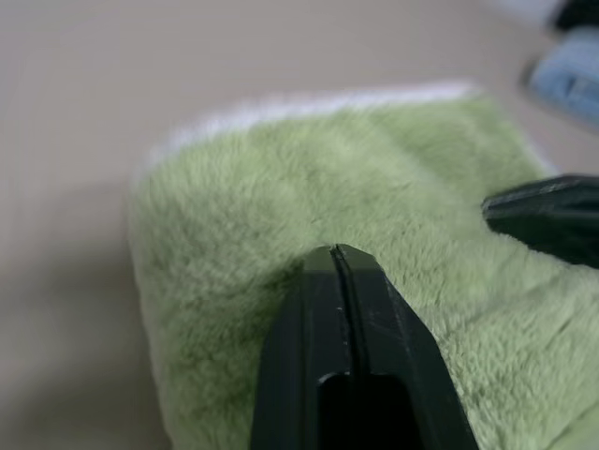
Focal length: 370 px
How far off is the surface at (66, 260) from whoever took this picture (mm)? 113 mm
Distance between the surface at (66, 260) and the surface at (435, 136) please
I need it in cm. 13.9 cm
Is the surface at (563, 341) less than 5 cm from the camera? no
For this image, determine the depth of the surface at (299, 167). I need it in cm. 11.4 cm
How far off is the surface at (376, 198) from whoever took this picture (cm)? 11.8 cm
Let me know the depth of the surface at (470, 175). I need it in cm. 14.4 cm
